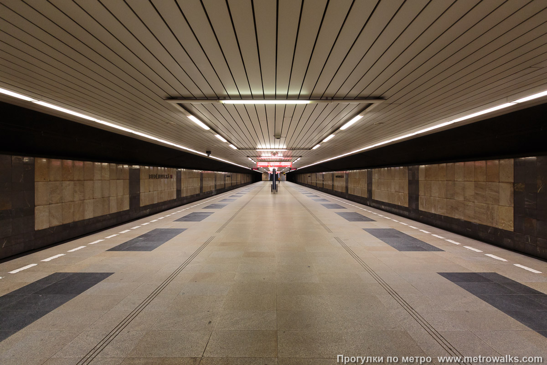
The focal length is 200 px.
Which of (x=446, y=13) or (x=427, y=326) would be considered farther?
(x=427, y=326)

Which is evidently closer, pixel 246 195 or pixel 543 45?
pixel 543 45

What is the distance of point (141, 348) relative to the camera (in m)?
2.11

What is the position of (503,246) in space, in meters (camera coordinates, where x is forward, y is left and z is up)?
(5.36, -6.29, -1.74)

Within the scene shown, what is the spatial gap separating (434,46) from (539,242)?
570cm

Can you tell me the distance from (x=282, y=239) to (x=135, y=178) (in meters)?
7.52

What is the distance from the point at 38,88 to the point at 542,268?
1036cm

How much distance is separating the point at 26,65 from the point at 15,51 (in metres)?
0.36

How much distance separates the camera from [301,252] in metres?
4.82

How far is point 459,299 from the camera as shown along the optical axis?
2.99 m

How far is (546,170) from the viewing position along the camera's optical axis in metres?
4.59

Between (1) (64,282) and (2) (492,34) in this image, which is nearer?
(2) (492,34)

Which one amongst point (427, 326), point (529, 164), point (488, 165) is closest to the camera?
point (427, 326)

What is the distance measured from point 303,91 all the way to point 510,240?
22.2 feet

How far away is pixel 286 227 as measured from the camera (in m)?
7.20

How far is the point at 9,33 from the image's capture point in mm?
2176

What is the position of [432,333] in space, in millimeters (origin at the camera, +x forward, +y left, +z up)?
(2342, -1894, -1796)

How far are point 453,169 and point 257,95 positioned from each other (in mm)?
7462

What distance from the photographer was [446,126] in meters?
5.93

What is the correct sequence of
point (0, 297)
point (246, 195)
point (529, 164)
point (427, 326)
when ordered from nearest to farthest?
point (427, 326)
point (0, 297)
point (529, 164)
point (246, 195)

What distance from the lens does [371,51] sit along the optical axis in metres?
2.71

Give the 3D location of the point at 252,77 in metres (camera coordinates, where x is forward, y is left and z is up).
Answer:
(3.38, 0.36, 1.81)

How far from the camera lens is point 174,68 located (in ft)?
10.1
